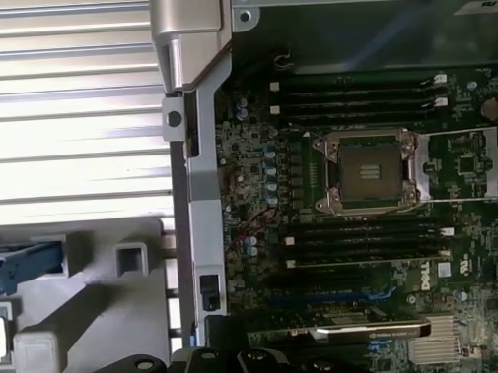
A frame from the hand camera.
The chip seen at (x=371, y=173) appears at a camera distance of 13.9 in.
The chip seen at (x=371, y=173) is approximately 2.3 in in width.
